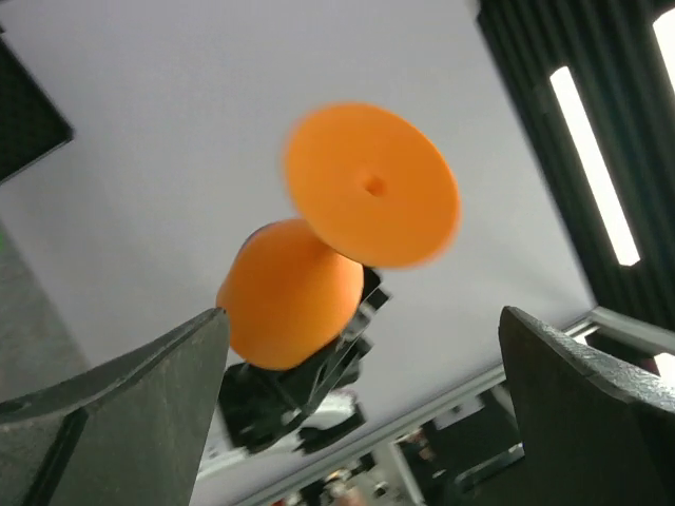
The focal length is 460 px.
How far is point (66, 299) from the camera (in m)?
0.819
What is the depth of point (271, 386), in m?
0.345
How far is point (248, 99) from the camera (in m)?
0.840
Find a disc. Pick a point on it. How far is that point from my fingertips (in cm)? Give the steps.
Where the fingertips would meet: at (366, 311), depth: about 14.9 cm
Disc: at (372, 187), depth: about 17.4 cm
Ahead = object depth - fingertip depth = 17.4 - 14.9 = 2.5 cm
Right of the fingertips: about 0.2 cm
Down from the fingertips: about -4.4 cm
Distance = sqrt(ahead^2 + right^2 + down^2) = sqrt(2.5^2 + 0.2^2 + (-4.4)^2) = 5.1 cm
